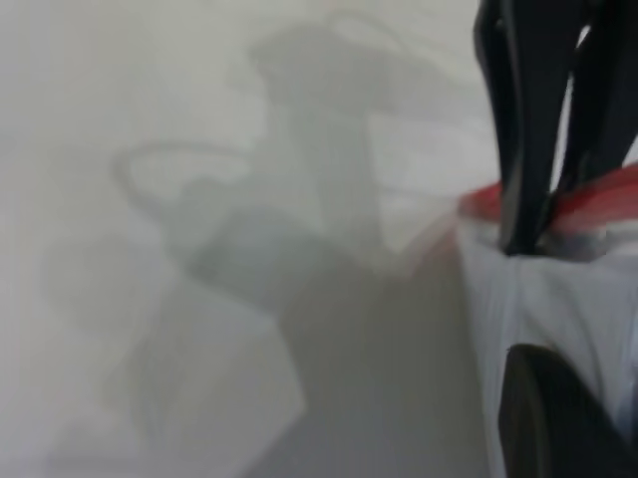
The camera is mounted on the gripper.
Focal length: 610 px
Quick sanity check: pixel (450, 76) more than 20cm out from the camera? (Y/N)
Y

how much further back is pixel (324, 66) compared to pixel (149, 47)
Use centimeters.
about 5.0cm

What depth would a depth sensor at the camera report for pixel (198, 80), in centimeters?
about 30.8cm

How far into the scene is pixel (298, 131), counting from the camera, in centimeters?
about 31.5cm

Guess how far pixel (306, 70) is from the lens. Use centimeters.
about 34.8cm

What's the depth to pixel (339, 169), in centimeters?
about 31.0cm

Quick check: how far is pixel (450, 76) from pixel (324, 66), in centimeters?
about 9.6cm

